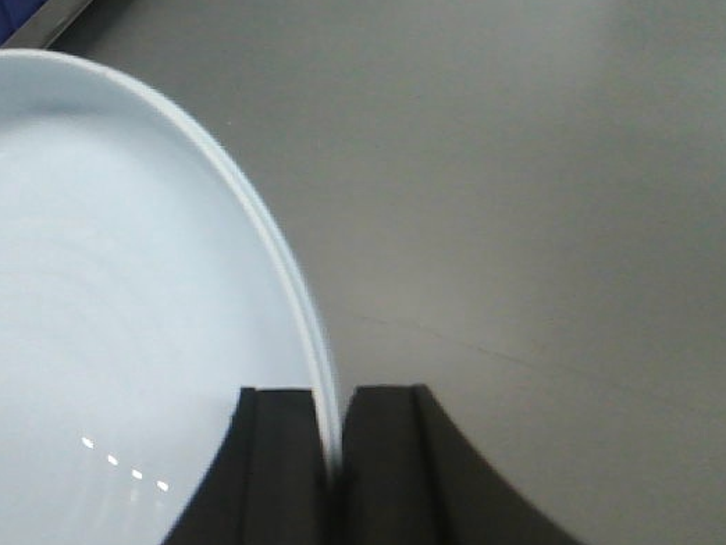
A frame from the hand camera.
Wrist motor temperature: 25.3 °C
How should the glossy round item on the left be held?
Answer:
Gently, by its rim
Tell me the distance from the camera to the spot at pixel <192, 438>.
Answer:
About 147 mm
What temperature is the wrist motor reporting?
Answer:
The wrist motor is reporting 25.3 °C.
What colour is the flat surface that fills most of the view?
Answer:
The flat surface is grey.
Can you see whether the spot at pixel <54, 207> or the spot at pixel <448, 231> is farther from the camera?
Answer:
The spot at pixel <448, 231>
how far is the spot at pixel <192, 438> from the pale bluish-white glossy round plate at pixel <68, 316> in real life
Answer:
About 47 mm
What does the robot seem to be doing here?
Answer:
It seems to be picking up or putting down a plate by its edge.
How far away from the viewer does the pale bluish-white glossy round plate at pixel <68, 316> sit?
Answer:
About 166 mm
